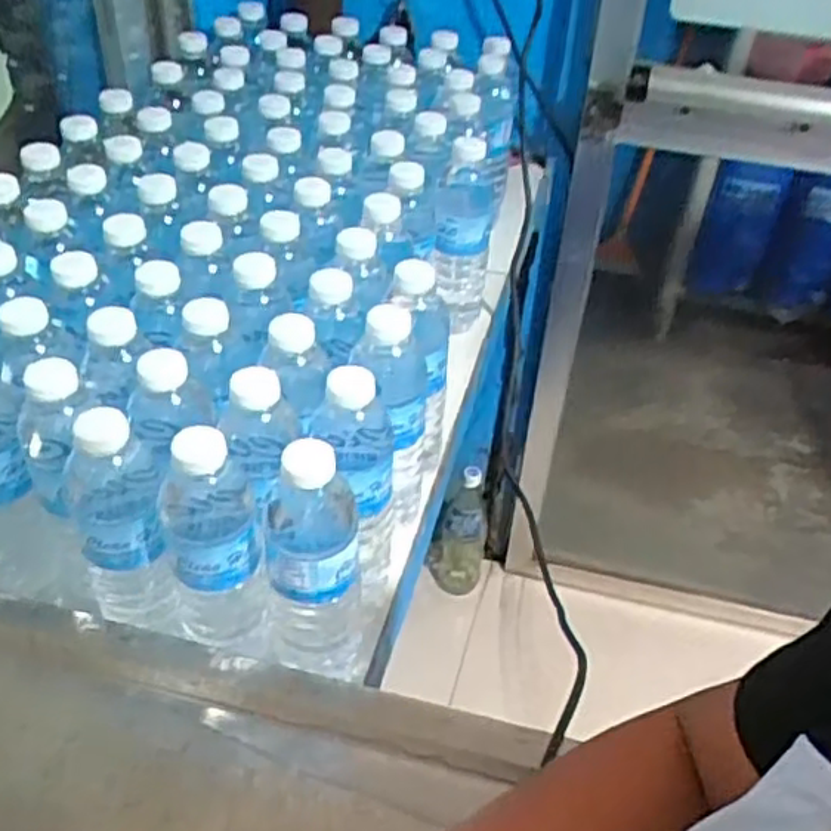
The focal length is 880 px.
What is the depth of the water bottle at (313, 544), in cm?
58.1
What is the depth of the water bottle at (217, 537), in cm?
56.2
